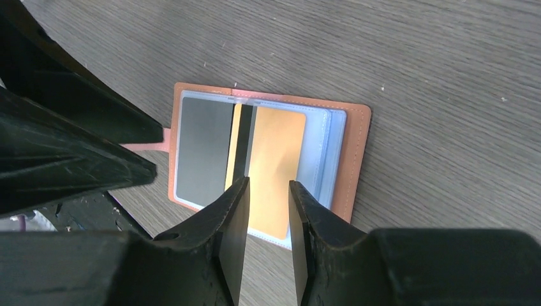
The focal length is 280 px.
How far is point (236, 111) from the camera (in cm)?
19.5
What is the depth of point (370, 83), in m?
0.162
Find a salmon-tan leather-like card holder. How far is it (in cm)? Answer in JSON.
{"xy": [275, 138], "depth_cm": 17.9}
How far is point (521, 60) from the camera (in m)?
0.130
